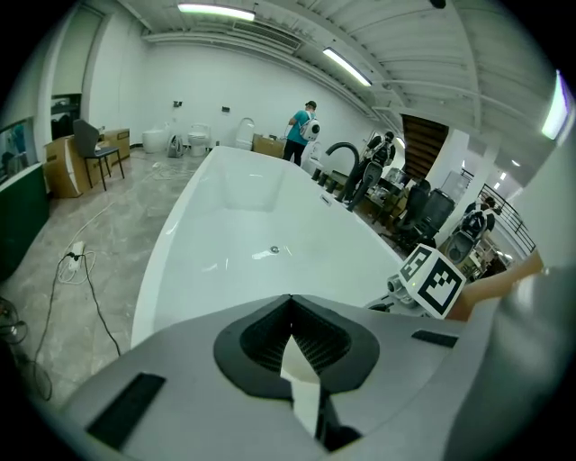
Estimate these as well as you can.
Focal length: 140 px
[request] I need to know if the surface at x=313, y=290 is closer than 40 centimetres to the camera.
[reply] No
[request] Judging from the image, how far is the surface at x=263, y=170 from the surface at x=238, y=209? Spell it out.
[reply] Forty-one centimetres
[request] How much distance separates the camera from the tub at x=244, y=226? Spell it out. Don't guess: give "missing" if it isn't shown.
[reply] Ninety-eight centimetres
